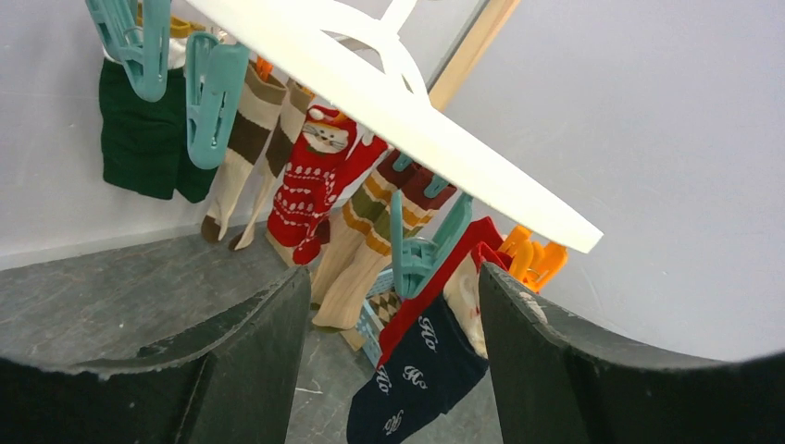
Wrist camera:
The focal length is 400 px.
In centimeters, what are the coordinates of the navy sock in a camera-aligned frame (x right, y down, z forward) whose origin is the gripper's fingertip point?
(3.0, 10.8, 19.0)
pos of the teal clip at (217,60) relative to cam, x right, y down, z forward, in centimeters
(-7.3, -6.5, 15.9)
